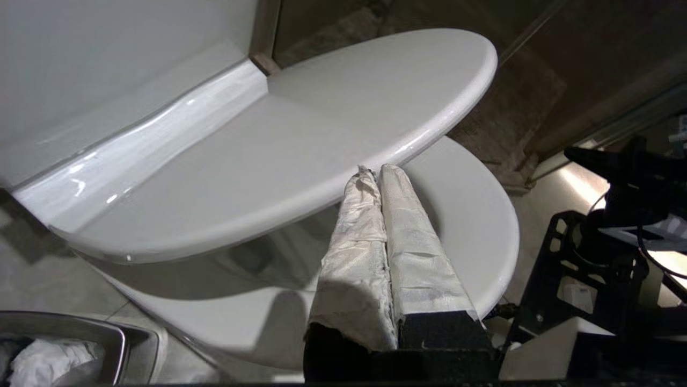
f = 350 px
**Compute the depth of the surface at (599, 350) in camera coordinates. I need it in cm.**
~32.9 centimeters

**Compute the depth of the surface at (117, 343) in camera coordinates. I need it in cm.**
~55.2 centimeters

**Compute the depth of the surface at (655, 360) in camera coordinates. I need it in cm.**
~31.0 centimeters

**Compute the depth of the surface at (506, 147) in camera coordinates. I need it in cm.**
~127.8 centimeters

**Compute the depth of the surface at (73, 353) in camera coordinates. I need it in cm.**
~61.6 centimeters

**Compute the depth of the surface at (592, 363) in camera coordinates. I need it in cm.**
~32.4 centimeters

